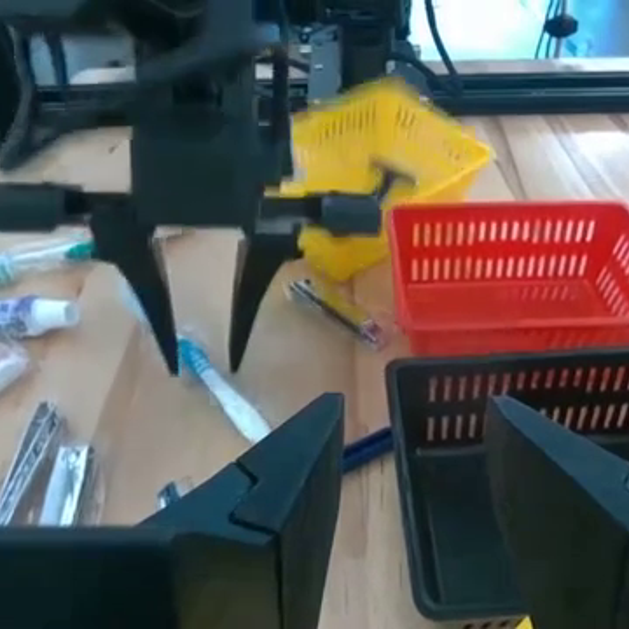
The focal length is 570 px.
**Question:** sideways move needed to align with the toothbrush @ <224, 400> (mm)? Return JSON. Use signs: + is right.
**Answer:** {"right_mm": -89}

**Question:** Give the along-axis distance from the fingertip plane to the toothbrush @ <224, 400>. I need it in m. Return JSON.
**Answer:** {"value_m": 0.170}

